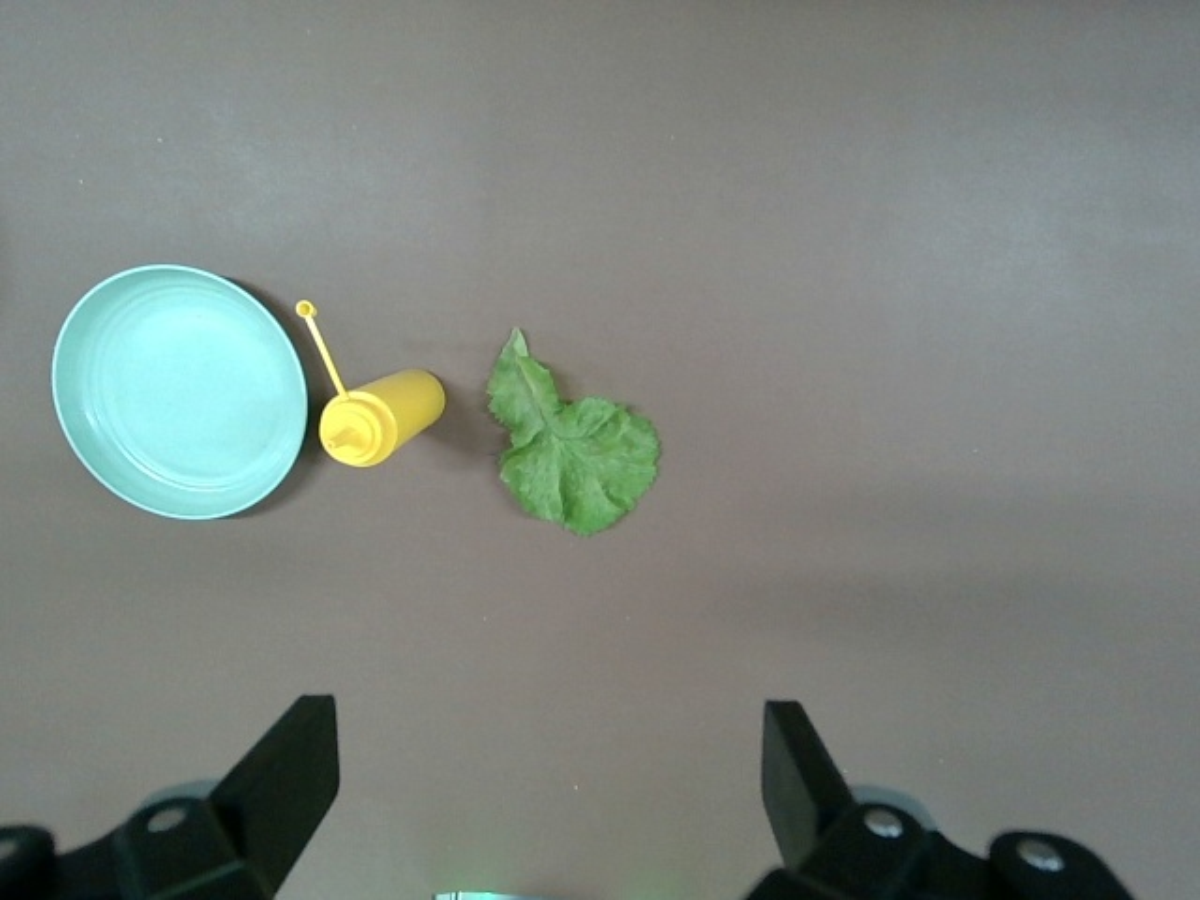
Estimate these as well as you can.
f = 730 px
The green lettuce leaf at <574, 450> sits 57.3 cm from the camera.
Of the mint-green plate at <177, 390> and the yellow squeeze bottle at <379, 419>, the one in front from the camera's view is the yellow squeeze bottle.
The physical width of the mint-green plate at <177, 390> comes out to 20.0 cm.
